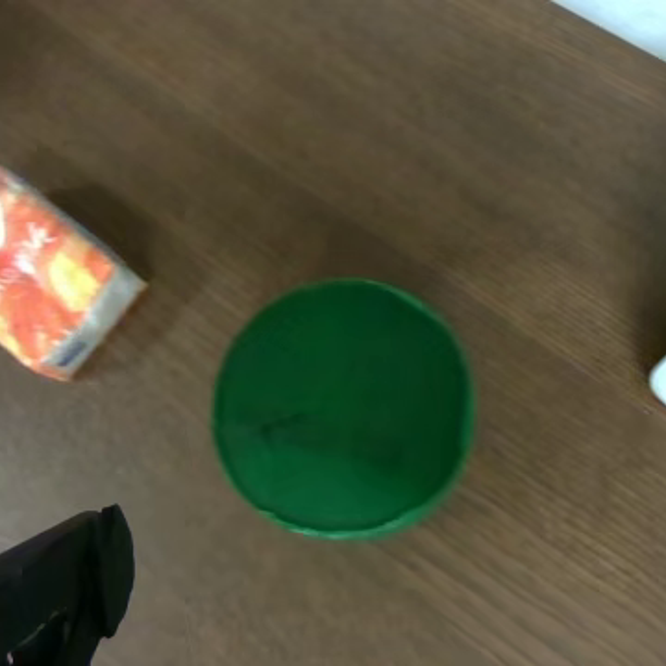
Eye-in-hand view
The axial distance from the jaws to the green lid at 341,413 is 56mm.
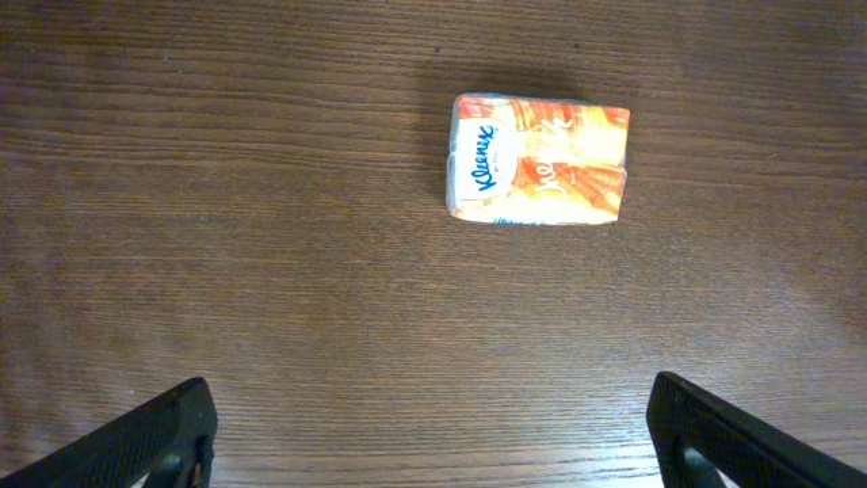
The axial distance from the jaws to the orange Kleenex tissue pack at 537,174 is 112mm.
